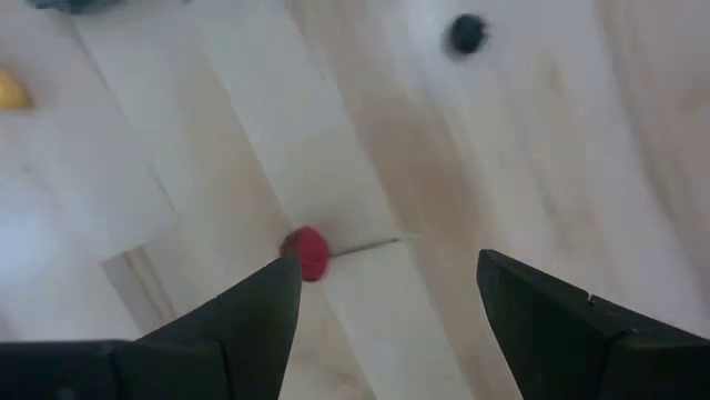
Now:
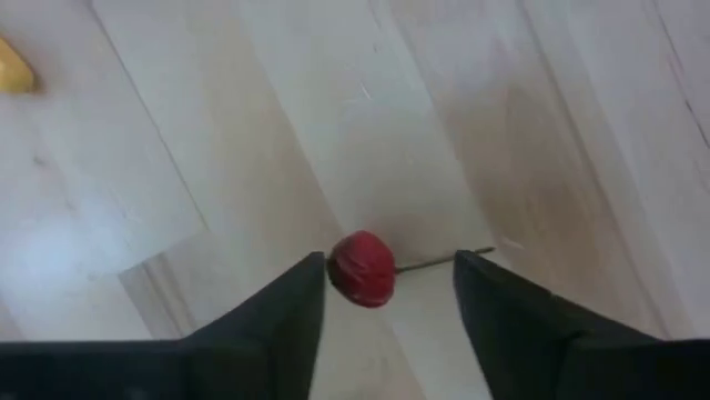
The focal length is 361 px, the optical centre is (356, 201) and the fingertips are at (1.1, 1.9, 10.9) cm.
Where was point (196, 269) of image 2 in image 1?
[172, 259]
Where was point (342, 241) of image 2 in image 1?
[290, 234]
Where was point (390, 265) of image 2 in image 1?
[326, 251]
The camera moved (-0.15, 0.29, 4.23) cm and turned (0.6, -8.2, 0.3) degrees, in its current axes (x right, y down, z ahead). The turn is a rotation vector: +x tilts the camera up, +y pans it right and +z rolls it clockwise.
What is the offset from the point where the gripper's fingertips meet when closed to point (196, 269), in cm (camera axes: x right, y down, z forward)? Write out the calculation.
Same point in image 1: (172, 259)
Lens distortion: small
Without the rotation = (172, 259) rotated by (-0.6, 8.2, -0.3) degrees = (233, 260)
Shift in x = 233 - 196 = 37 px
Pixels from centre = 233 - 356 = -123 px
Depth = (focal length · move right - pixels from centre · move ahead) / shift = (361 · (-0.15) - (-123) · 4.23) / 37 = (-54.15 - (-520.29)) / 37 = 466.14 / 37 = 12.6 cm
Right of the camera = (x - centre x) · depth / focal length = (196 - 356) · 12.6 / 361 = -5.6 cm
Down from the camera = (y - centre y) · depth / focal length = (269 - 201) · 12.6 / 361 = 2.4 cm
Offset = (right, down, depth) - fingertips = (-5.6, 2.4, 12.6) - (1.1, 1.9, 10.9) = (-6.7, 0.5, 1.7) cm
Between the fingers? no
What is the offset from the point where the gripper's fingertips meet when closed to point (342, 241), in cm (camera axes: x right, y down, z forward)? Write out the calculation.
Same point in image 1: (290, 234)
Lens distortion: small
Without the rotation = (290, 234) rotated by (-0.6, 8.2, -0.3) degrees = (343, 237)
Shift in y = 237 - 241 = -4 px, too small to triangulate
Estimated depth ≈ 11.5 cm
Right of the camera = (x - centre x) · depth / focal length = (342 - 356) · 11.5 / 361 = -0.4 cm
Down from the camera = (y - centre y) · depth / focal length = (241 - 201) · 11.5 / 361 = 1.3 cm
Offset = (right, down, depth) - fingertips = (-0.4, 1.3, 11.5) - (1.1, 1.9, 10.9) = (-1.5, -0.6, 0.6) cm
Between the fingers? maybe
